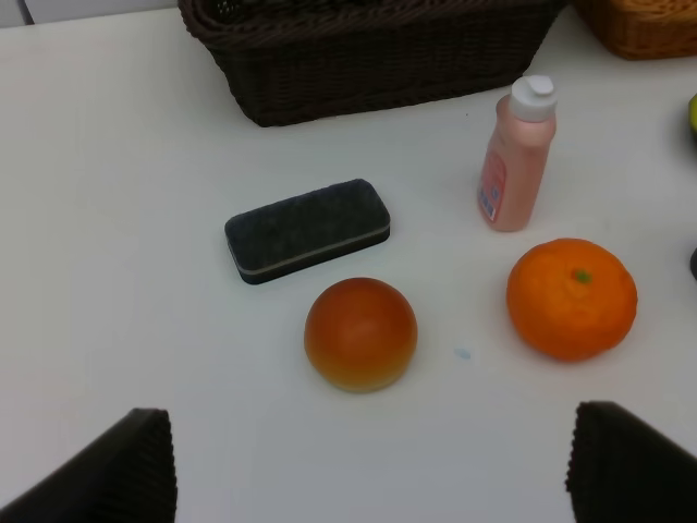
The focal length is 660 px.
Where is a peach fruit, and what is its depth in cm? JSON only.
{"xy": [359, 332], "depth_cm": 33.8}
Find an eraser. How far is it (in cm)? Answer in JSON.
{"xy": [308, 230], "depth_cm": 41.9}
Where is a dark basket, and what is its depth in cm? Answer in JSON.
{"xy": [371, 67], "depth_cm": 47.4}
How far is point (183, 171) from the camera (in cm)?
47.7
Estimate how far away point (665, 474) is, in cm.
9.2
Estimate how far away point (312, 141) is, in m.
0.501
